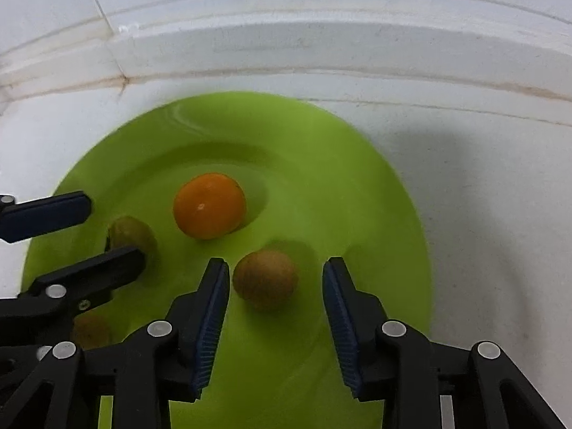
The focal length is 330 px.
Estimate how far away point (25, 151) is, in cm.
23.6
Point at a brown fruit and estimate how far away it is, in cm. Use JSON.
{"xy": [266, 274], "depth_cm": 12.0}
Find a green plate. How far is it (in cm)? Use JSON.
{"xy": [275, 419], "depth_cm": 10.4}
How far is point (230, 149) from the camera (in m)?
0.18
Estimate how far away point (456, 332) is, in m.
0.12
